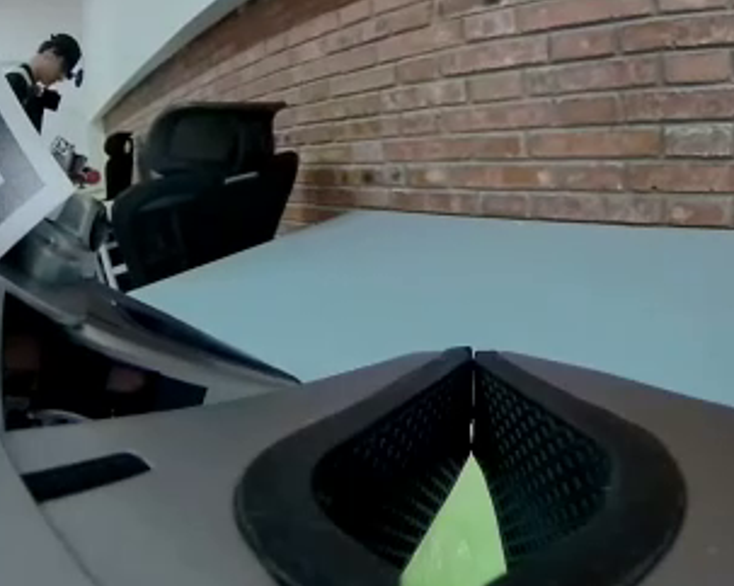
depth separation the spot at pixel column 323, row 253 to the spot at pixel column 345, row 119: 18.8 cm
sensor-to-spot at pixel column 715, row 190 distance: 37.9 cm
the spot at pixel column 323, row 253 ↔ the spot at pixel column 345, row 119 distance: 40.4 cm
